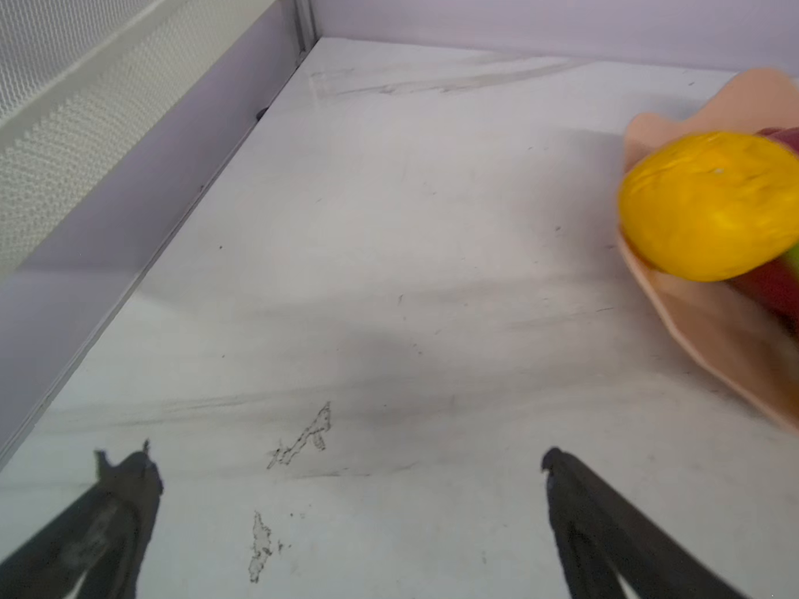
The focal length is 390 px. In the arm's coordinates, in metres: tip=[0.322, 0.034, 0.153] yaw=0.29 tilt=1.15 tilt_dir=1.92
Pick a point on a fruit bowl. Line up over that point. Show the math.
Fruit bowl: at (727, 331)
Going straight down, the gripper lands at: (384, 540)
Gap right in the image ≈ 0.204 m
Gap up in the image ≈ 0.087 m
Image right, in the arm's axes = (cos(yaw), sin(yaw)) = (cos(0.29), sin(0.29)) = (0.958, 0.286)
Image up, in the arm's axes = (-sin(yaw), cos(yaw)) = (-0.286, 0.958)
Move = gap right × image right + gap up × image up = 0.204 × (0.958, 0.286) + 0.087 × (-0.286, 0.958) = (0.171, 0.142) m
Goal = tip + move = (0.322, 0.034) + (0.171, 0.142) = (0.493, 0.176) m
Distance to move = √(0.171² + 0.142²) = 0.222 m
Lined up already (within 0.02 m)? 0.222 ≥ 0.02, so no
